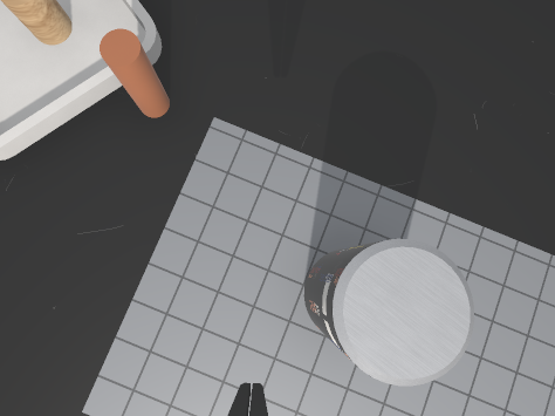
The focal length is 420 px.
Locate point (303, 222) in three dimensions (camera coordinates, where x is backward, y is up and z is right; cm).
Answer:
(-31.6, -1.0, 2.0)

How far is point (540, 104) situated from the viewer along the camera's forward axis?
339 mm

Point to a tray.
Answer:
(5, 59)

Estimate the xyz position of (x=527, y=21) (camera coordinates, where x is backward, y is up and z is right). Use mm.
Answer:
(-349, 154, 206)

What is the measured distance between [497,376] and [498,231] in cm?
10.6

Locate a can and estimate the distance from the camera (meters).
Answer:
(392, 308), 0.190 meters

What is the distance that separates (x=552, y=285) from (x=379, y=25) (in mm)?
241

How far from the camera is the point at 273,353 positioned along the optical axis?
0.992 ft

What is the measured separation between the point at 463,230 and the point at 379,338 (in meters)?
0.17

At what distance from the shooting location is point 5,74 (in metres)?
0.32

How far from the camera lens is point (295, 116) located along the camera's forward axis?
0.33m

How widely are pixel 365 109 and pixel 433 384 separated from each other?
21.1 centimetres

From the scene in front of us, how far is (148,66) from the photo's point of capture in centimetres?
25.9

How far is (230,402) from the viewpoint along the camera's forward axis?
296 millimetres

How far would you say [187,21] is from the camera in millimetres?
333

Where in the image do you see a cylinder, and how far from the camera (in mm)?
(135, 72), 249 mm

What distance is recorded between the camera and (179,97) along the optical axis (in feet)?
1.06
